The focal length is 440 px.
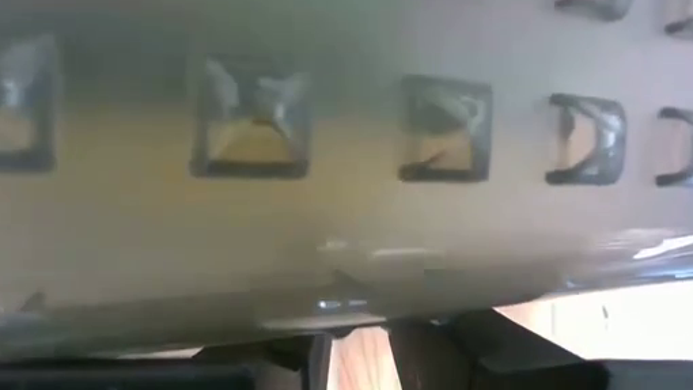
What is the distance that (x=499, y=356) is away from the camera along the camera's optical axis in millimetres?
61

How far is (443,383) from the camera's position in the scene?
72mm

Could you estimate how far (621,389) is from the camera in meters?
0.04

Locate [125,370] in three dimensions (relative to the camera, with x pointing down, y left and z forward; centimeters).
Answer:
(1.4, 1.8, 3.4)

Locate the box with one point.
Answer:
[287,148]

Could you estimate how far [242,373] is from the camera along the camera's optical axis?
0.04m

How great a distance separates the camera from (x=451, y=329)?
71 millimetres

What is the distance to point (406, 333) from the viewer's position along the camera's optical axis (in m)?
0.09

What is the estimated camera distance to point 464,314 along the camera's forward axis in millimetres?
74

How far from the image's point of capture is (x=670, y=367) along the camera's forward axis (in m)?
0.04
